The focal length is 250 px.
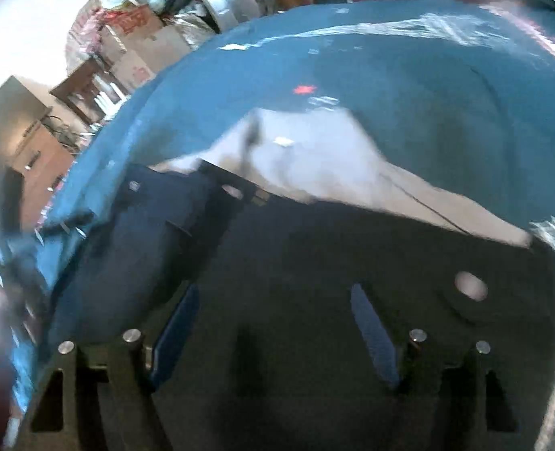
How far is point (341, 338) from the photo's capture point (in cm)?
13.4

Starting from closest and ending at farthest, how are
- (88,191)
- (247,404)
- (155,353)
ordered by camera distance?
1. (155,353)
2. (247,404)
3. (88,191)

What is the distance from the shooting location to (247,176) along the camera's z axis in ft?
0.801

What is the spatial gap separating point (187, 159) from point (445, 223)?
314mm

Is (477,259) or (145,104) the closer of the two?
(477,259)

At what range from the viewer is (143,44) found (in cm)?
107.6

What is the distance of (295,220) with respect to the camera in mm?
193

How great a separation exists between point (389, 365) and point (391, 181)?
0.146m

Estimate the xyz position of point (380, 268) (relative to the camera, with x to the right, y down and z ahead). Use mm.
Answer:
(67, 28, 150)

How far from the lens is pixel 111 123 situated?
23.30 inches

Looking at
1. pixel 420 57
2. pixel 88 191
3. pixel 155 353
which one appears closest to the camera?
pixel 155 353

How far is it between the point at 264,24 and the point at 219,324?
3.540 feet

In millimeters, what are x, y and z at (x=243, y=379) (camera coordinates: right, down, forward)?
(-21, 99, 135)

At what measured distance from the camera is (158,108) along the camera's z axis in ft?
1.703

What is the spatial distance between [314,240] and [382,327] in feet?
0.341

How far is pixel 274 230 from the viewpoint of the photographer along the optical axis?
0.641 ft

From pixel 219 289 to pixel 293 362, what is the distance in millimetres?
80

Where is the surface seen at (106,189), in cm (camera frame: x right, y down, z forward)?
(-33.2, -7.0, 39.2)

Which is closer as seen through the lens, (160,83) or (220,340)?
(220,340)

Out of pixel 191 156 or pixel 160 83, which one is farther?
pixel 160 83

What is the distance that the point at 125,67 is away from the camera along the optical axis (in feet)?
3.874

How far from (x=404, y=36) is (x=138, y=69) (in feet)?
5.272

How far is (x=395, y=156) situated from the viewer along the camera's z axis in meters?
0.204
